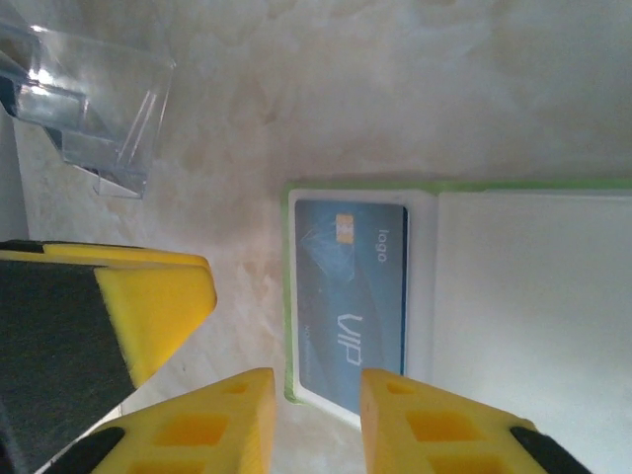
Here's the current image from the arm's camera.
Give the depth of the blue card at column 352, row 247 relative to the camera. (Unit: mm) 150mm.
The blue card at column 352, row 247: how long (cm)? 8.5cm.
